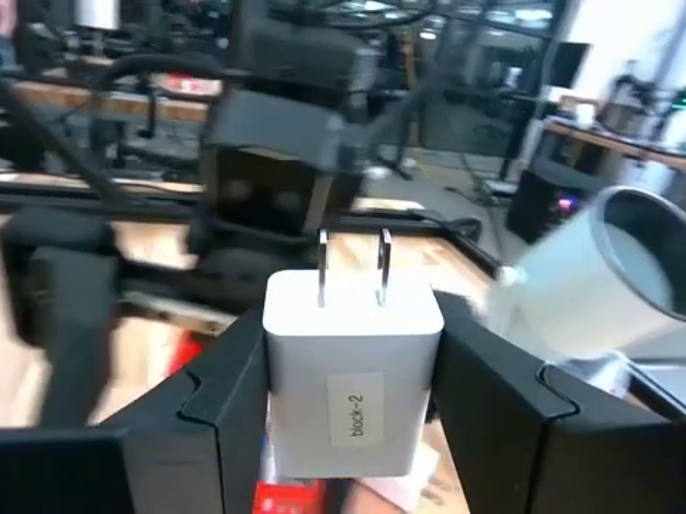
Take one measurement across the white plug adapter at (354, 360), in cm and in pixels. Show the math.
Actual size ≈ 4.8 cm
Opposite edges: (351, 273), (359, 477)
Apparent size = √((359 − 351)² + (477 − 273)²) = 204 px
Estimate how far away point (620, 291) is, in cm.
30.5
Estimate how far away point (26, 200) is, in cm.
59.4
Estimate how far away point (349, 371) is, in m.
0.095
